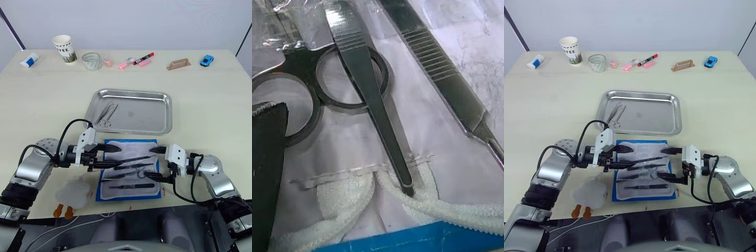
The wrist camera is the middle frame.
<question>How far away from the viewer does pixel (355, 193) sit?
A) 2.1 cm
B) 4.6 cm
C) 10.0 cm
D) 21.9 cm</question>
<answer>C</answer>
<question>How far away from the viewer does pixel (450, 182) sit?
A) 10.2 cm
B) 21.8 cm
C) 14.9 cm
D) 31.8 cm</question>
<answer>A</answer>
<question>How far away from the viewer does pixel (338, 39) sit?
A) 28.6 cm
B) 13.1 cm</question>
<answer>B</answer>
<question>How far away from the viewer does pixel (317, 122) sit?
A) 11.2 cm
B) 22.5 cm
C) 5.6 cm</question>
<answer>A</answer>
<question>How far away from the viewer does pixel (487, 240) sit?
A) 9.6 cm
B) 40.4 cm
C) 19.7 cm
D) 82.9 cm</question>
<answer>A</answer>
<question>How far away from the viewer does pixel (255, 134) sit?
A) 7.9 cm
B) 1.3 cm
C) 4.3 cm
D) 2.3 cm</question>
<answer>A</answer>
